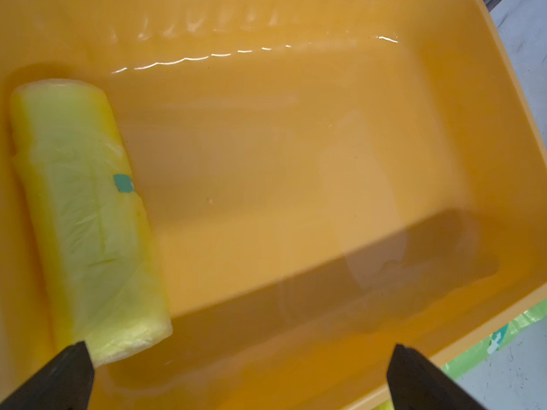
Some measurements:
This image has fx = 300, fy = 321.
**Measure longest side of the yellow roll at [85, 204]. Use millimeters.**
About 138 millimeters.

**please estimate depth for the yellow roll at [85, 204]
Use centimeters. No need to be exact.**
About 15 centimeters.

